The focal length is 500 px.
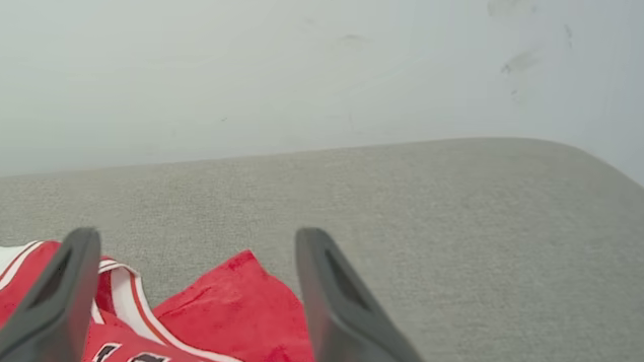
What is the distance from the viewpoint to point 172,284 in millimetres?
319

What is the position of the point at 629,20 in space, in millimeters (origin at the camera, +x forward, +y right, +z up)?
(686, 351, 186)

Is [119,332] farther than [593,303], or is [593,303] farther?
[593,303]

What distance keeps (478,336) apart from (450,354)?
23 mm

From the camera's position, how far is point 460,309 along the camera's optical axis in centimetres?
32.1

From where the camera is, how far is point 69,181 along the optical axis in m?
0.459

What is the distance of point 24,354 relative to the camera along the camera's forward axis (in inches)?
2.54

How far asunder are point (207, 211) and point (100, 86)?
315mm

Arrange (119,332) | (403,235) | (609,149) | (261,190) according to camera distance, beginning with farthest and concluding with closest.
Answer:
(609,149) → (261,190) → (403,235) → (119,332)

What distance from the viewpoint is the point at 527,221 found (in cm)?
40.8

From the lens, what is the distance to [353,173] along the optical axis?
1.535 ft

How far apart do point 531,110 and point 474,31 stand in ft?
0.453

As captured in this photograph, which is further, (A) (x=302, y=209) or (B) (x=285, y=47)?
(B) (x=285, y=47)

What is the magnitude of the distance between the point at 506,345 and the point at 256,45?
1.466 ft

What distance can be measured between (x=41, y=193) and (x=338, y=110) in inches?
15.34

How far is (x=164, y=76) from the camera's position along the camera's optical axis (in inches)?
24.11

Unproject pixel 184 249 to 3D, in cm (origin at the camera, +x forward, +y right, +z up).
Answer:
(35.1, -10.0, -5.0)

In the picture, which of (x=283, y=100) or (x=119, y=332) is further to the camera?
(x=283, y=100)

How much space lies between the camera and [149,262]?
33.6 centimetres

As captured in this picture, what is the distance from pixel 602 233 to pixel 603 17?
38.0cm

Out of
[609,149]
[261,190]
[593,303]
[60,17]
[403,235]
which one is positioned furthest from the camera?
[609,149]

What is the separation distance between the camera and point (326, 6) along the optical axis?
613 mm

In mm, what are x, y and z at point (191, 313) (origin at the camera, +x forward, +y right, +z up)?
(291, -79, -81)
